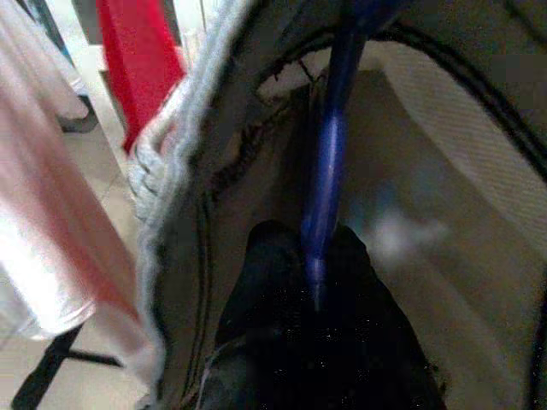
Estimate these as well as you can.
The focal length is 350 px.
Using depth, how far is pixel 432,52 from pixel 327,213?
about 51 mm
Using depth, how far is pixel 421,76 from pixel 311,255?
about 57 mm
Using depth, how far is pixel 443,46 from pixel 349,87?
about 36 mm
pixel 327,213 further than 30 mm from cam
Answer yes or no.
yes
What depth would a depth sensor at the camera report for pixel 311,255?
about 73 mm
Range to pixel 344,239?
about 80 mm
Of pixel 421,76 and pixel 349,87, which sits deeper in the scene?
pixel 421,76
